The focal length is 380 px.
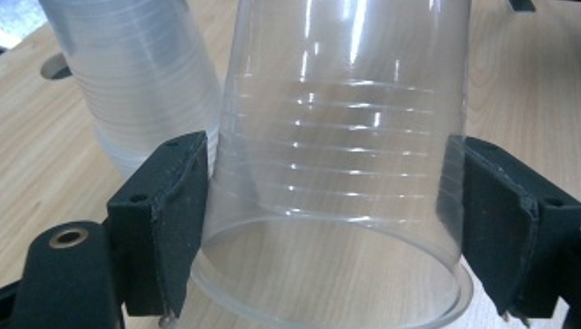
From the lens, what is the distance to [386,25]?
0.066m

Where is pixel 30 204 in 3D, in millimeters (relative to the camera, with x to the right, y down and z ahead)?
(-192, 30, 281)

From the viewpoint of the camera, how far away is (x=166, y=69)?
156 mm

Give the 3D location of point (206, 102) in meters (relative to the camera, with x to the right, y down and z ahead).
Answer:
(-0.040, -0.030, 0.182)

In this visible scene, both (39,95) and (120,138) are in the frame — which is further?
(39,95)

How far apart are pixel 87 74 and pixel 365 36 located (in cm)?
12.8

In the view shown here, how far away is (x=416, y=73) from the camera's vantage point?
2.66 inches

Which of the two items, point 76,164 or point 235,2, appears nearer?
point 76,164

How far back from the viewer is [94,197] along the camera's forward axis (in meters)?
0.281

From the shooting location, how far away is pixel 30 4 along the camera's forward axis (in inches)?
66.57

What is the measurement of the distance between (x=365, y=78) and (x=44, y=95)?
1.267 feet

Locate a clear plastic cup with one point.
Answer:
(340, 155)

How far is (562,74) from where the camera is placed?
0.325 meters

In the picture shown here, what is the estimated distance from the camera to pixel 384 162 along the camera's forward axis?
0.220 feet

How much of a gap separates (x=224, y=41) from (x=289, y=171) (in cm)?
35.5

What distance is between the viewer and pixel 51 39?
1.376 feet

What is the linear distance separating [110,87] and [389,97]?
0.420 feet

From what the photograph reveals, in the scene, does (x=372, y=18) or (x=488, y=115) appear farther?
(x=488, y=115)
